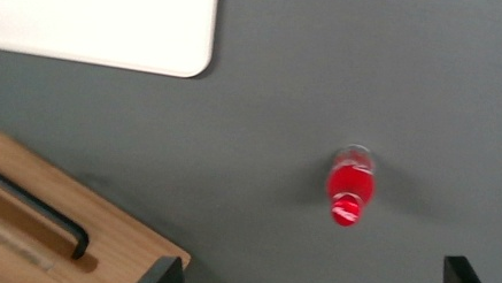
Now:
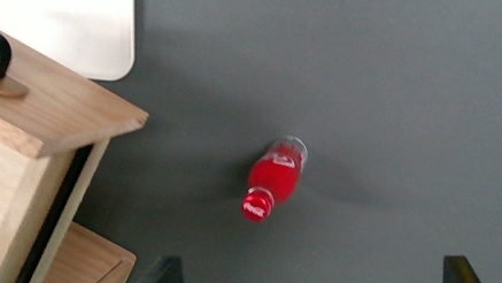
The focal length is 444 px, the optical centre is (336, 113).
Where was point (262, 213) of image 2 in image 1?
[353, 217]
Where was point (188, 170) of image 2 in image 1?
[252, 172]
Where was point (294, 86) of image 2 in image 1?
[367, 96]
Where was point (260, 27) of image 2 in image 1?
[338, 34]
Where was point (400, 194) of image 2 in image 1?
[463, 210]
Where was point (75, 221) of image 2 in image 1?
[132, 216]
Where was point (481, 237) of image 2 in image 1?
out of view
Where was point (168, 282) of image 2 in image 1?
on the gripper
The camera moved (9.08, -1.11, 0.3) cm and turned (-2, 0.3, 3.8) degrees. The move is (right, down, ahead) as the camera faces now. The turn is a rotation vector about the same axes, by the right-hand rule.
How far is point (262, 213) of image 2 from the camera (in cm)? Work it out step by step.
Same point in image 1: (353, 217)
Lens distortion: small
With the camera's turn undone = (353, 217) rotated by (2, -0.3, -3.8) degrees = (357, 200)
Parallax in x = 357 - 262 = 95 px
Pixels from centre = 357 - 336 = 21 px
Depth = (focal length * move right - pixels from centre * move ahead) / parallax = (444 * 9.08 - 21 * 0.3) / 95 = (4031.52 - 6.3) / 95 = 4025.22 / 95 = 42.4 cm
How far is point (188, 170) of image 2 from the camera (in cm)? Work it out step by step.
Same point in image 1: (252, 172)
Lens distortion: small
With the camera's turn undone = (252, 172) rotated by (2, -0.3, -3.8) degrees = (254, 162)
Parallax in x = 254 - 188 = 66 px
Pixels from centre = 254 - 336 = -82 px
Depth = (focal length * move right - pixels from centre * move ahead) / parallax = (444 * 9.08 - (-82) * 0.3) / 66 = (4031.52 - (-24.6)) / 66 = 4056.12 / 66 = 61.5 cm
